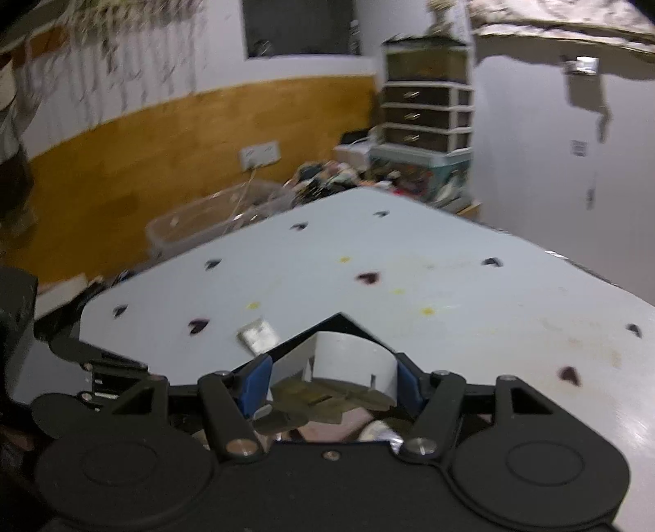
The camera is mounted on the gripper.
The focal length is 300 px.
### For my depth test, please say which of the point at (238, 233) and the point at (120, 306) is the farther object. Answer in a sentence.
From the camera's viewpoint, the farther of the point at (238, 233) and the point at (120, 306) is the point at (238, 233).

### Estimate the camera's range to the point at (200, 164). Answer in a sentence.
Relative to the camera, the point at (200, 164) sits at a depth of 999 mm.

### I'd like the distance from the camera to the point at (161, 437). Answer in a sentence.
Looking through the camera, the point at (161, 437) is about 52 mm away.

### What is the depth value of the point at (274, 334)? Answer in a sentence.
Along the camera's viewing axis, the point at (274, 334) is 338 mm out.

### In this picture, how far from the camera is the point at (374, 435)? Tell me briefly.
The point at (374, 435) is at a depth of 212 mm.

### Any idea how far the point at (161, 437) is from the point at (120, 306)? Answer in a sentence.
A string stretched from the point at (161, 437) to the point at (120, 306) would measure 478 mm.

